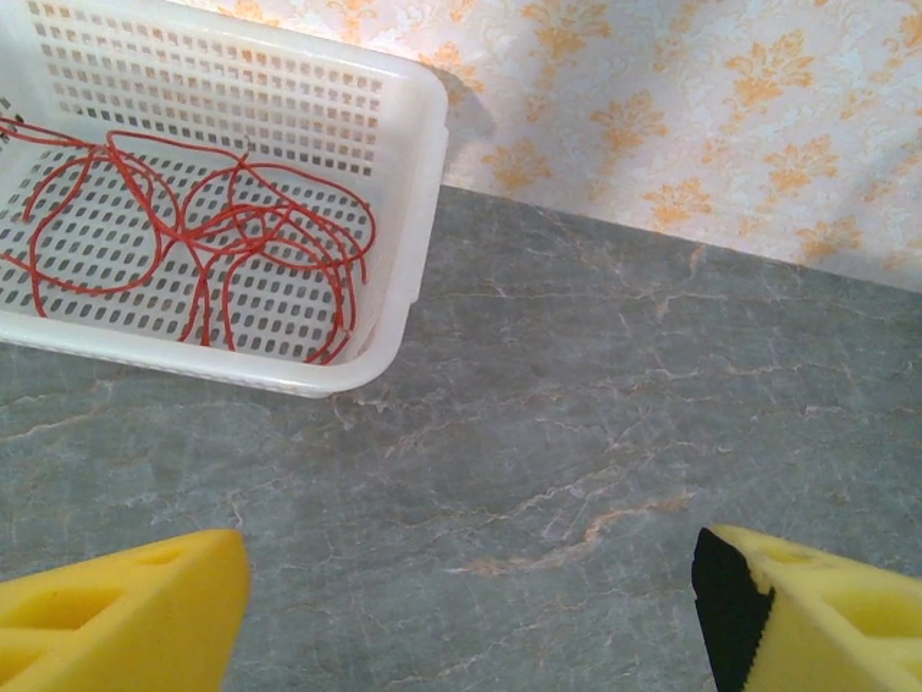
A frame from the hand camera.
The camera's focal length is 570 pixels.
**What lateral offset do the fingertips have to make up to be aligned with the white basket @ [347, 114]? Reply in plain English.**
The side offset from the fingertips to the white basket @ [347, 114] works out to 3.5 inches left.

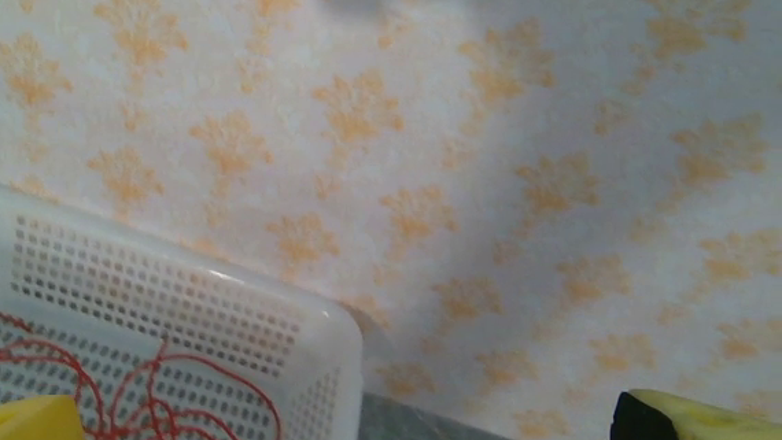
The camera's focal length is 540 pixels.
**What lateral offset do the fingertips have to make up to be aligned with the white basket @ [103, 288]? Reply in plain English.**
The side offset from the fingertips to the white basket @ [103, 288] works out to 8.1 inches left.

